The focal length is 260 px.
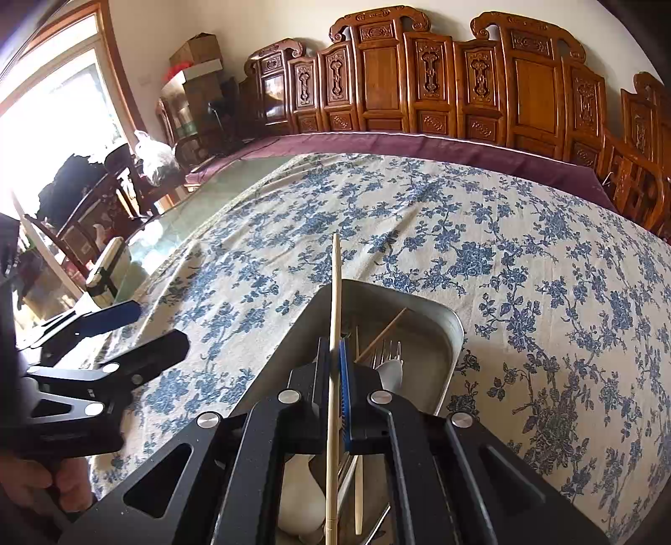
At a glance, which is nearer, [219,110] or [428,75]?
[428,75]

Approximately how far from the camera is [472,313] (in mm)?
227

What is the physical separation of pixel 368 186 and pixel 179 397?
0.431 meters

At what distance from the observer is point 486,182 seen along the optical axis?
38.7 cm

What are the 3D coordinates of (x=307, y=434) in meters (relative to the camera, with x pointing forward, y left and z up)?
(0.068, 0.008, -0.045)

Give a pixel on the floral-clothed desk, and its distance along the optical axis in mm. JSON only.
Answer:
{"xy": [524, 252], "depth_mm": 262}

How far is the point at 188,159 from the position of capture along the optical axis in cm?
129.3

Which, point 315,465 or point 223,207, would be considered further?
point 223,207

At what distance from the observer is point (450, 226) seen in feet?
1.054

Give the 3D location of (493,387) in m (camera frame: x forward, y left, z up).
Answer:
(0.174, -0.134, -0.088)

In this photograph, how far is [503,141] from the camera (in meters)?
0.773

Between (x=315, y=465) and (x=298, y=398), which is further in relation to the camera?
(x=315, y=465)

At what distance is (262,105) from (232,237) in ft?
4.758

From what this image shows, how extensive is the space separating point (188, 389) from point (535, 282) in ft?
1.326

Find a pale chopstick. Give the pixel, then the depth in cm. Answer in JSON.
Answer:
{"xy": [336, 294], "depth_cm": 14.3}

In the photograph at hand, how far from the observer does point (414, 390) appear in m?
0.190

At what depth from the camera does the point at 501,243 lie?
0.280 metres

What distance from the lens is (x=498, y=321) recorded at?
0.213m

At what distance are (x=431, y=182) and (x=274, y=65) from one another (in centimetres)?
143.9
